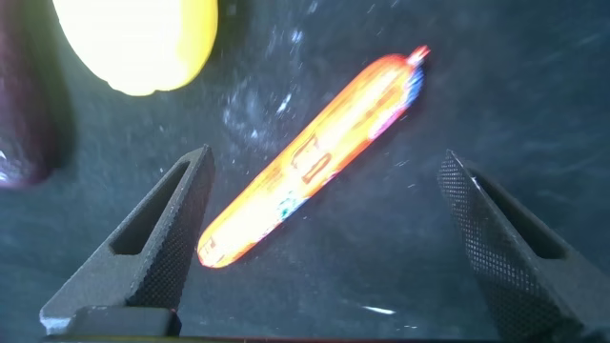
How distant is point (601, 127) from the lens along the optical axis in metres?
0.146

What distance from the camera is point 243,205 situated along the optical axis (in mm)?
176

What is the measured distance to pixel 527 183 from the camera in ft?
0.532

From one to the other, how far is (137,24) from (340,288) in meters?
0.187

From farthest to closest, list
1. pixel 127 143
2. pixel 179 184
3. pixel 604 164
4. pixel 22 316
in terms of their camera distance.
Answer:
pixel 22 316, pixel 127 143, pixel 604 164, pixel 179 184

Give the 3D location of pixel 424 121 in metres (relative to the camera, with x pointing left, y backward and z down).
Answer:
(-0.064, -0.162, -0.028)

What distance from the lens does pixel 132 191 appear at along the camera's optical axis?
0.713 feet

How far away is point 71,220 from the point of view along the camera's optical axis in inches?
9.40

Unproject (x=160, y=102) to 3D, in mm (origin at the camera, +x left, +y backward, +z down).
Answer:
(87, -189, -44)

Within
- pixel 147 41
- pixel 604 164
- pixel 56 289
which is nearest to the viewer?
pixel 147 41

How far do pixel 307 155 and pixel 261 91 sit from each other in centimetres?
5.0

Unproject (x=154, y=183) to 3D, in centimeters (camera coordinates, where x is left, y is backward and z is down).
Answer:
(10.1, -21.1, 0.6)

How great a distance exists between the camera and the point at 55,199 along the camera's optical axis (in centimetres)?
23.5

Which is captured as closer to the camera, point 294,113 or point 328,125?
point 328,125

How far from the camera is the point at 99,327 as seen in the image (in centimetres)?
5.8

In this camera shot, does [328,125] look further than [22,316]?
No

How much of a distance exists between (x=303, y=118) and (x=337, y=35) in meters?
0.046

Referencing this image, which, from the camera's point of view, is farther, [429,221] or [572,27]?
[429,221]

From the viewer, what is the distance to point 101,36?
12.9 centimetres

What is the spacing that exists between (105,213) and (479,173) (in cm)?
24.4

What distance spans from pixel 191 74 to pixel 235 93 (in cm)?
3.4

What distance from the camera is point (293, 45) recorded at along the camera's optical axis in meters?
0.162
